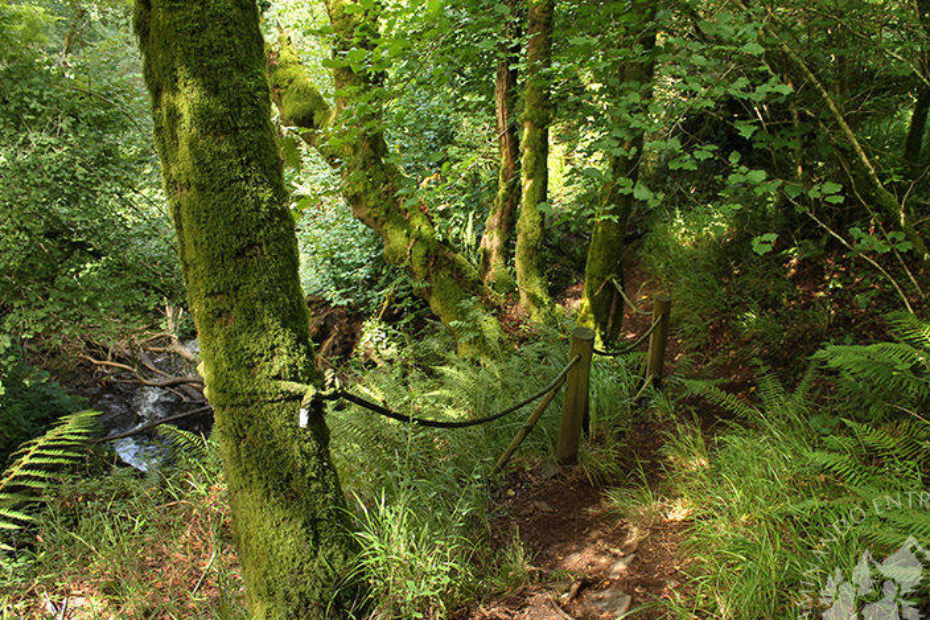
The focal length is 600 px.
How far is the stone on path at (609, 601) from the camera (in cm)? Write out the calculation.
Edges: (584, 600), (629, 607)
Physical size ~ 23.6 cm
Size in the image = sqrt((629 - 584)**2 + (607 - 600)**2) = 46 px
Depth = focal length * physical size / size in the image = 600 * 23.6 / 46 = 307.8 cm
